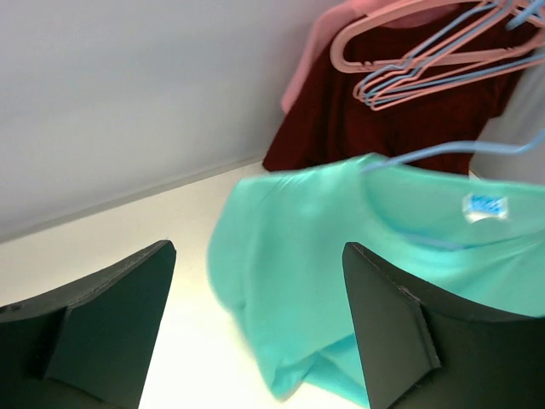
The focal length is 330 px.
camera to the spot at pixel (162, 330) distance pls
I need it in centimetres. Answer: About 52.5 cm
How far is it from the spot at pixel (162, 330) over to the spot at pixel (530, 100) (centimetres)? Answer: About 82.9 cm
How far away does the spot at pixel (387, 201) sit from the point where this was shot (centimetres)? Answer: About 26.5 cm
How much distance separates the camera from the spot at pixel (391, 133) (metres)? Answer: About 0.663 m
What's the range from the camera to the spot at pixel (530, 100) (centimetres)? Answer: About 67.3 cm
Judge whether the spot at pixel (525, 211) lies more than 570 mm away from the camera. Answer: No
